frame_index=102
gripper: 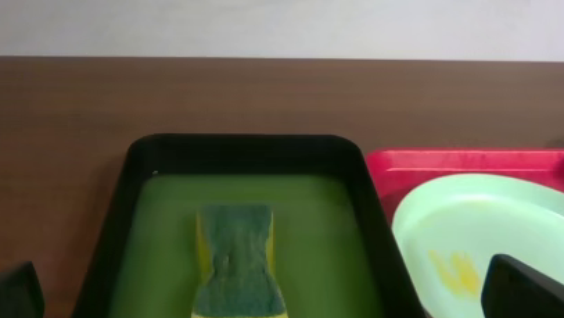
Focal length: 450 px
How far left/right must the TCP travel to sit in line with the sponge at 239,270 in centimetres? left by 1.6 centimetres
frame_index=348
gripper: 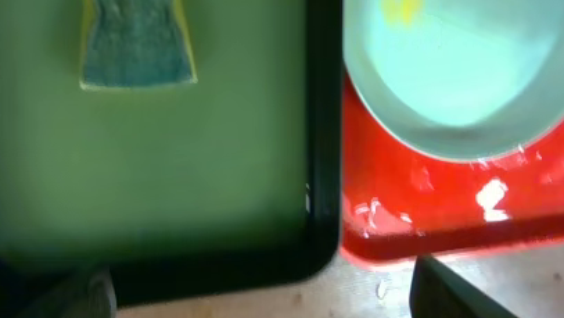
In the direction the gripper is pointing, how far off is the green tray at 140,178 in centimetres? 13.7 centimetres
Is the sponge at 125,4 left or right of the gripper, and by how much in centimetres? left by 6.4 centimetres
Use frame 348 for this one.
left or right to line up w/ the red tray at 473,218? right
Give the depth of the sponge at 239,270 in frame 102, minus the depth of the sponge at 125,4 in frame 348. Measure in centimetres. 6.8 centimetres
